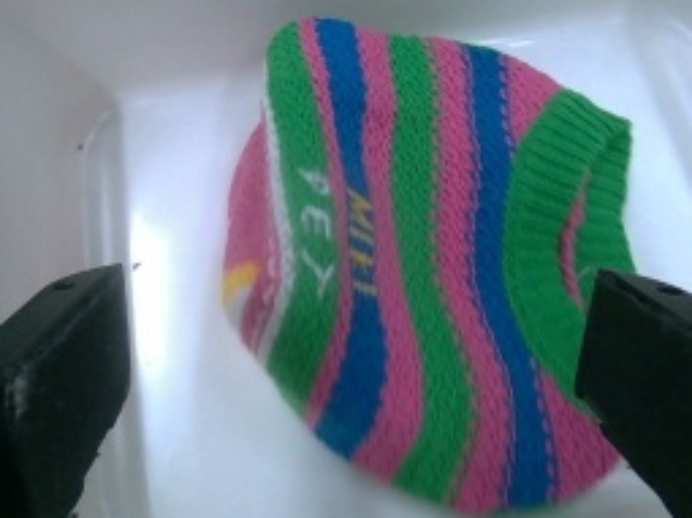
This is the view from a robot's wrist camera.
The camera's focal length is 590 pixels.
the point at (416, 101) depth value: 8 inches
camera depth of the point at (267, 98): 7 inches
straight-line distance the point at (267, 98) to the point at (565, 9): 6 inches
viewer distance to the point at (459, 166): 8 inches
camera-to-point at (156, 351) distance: 8 inches
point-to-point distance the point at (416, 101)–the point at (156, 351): 5 inches
